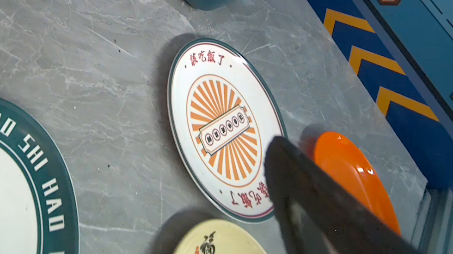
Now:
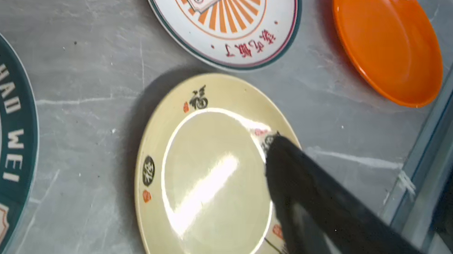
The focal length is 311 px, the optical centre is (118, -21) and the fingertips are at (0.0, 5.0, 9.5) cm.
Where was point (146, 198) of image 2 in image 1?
out of view
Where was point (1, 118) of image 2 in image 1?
[44, 236]
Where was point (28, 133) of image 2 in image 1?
out of view
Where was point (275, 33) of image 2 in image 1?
[269, 187]
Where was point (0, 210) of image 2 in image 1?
out of view
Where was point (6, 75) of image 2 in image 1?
[55, 190]
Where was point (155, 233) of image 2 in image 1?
out of view
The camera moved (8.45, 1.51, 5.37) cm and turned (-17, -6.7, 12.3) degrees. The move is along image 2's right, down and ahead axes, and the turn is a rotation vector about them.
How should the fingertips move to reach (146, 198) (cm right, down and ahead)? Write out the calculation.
In image 1: out of view, so can't triangulate
Estimated depth: about 22.0 cm
Right of the camera: about 2.0 cm
Down from the camera: about 14.5 cm
Offset = (right, down, depth) - fingertips = (2.0, 14.5, 22.0) - (0.0, 5.0, 9.5) = (2.0, 9.5, 12.5) cm
Would the fingertips close on that exact spot? no
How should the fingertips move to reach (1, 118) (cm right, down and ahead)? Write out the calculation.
In image 1: (44, 236)
Lens distortion: small
With the camera's turn undone = (44, 236) rotated by (17, 6.7, -12.3) degrees = (128, 111)
Parallax in x = 128 - 1 = 127 px
Pixels from centre = 128 - 118 = 10 px
Depth = (focal length * move right - pixels from centre * move ahead) / parallax = (311 * 8.45 - 10 * 5.37) / 127 = (2627.95 - 53.7) / 127 = 2574.25 / 127 = 20.3 cm
Right of the camera: about -7.6 cm
Down from the camera: about 8.5 cm
Offset = (right, down, depth) - fingertips = (-7.6, 8.5, 20.3) - (0.0, 5.0, 9.5) = (-7.6, 3.5, 10.8) cm
Would the fingertips close on that exact spot? no
